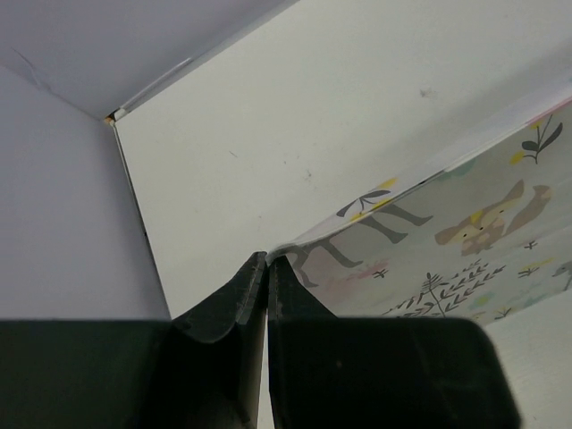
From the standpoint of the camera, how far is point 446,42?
0.475m

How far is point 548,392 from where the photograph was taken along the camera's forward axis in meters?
0.369

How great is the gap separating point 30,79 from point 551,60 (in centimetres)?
73.2

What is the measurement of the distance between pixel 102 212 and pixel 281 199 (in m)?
0.297

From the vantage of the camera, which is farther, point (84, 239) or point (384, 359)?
point (84, 239)

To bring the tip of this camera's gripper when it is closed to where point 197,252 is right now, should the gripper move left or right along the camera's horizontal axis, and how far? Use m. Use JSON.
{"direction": "left", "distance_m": 0.126}

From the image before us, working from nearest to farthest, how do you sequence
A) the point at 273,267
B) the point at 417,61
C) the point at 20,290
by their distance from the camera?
1. the point at 273,267
2. the point at 20,290
3. the point at 417,61

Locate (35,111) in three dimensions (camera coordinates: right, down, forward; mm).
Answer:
(-376, -165, 525)

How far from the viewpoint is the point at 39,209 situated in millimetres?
454

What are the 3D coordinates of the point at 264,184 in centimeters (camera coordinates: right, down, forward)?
(-2.6, -5.3, 52.9)

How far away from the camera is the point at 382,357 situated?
1.25 inches

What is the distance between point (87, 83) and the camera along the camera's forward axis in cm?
58.8

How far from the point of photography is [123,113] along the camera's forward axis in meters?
0.660

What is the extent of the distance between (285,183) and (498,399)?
492mm

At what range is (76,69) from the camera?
55.6 centimetres

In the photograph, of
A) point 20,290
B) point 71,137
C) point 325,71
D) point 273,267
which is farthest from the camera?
point 71,137

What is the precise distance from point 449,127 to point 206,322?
0.465 metres

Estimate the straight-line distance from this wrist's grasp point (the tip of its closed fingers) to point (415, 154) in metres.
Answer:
0.376

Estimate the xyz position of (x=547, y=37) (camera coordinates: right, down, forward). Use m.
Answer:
(0.332, -0.228, 0.433)

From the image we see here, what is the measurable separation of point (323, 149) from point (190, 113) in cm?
25.1

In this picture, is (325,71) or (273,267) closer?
(273,267)

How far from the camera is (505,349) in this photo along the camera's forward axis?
38.8cm

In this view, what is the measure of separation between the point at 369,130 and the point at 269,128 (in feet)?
0.505

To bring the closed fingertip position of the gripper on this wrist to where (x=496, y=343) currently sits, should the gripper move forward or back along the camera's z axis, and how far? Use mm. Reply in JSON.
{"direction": "forward", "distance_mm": 243}

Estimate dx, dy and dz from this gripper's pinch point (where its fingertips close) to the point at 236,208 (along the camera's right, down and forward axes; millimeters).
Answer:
(-65, -34, 388)

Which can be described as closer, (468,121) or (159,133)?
(468,121)

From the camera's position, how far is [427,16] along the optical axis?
1.612 ft
